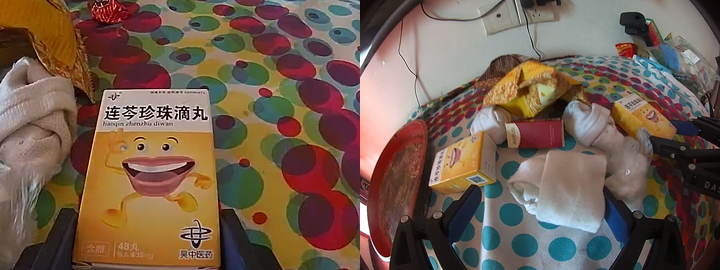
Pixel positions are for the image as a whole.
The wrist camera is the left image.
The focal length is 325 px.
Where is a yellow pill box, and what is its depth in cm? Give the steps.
Location: (148, 182)
Edge pixels: (84, 188), (217, 188)
Size in the image = 217 − 84 = 133 px
Actual size ≈ 4.9 cm
Depth = focal length × actual size / size in the image = 325 × 4.9 / 133 = 12.0 cm
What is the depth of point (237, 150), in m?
0.162
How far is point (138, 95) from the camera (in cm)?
14.8
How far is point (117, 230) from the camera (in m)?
0.107
